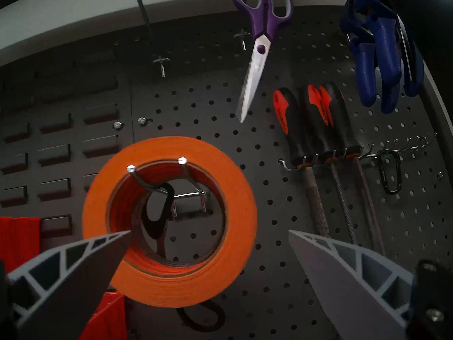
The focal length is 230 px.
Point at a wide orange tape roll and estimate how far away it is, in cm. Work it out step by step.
Position in the image: (149, 281)
Edge pixels: (128, 146), (215, 295)
Span in pixels = √((215 - 128)² + (295 - 146)²) = 173 px
Physical span ≈ 11.1 cm
Depth = focal length × physical span / span in pixels = 230 × 11.1 / 173 = 14.8 cm
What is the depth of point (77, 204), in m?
0.295
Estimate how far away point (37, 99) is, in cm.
33.6
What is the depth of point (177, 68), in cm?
33.9
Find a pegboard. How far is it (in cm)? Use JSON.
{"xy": [274, 312], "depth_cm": 25.7}
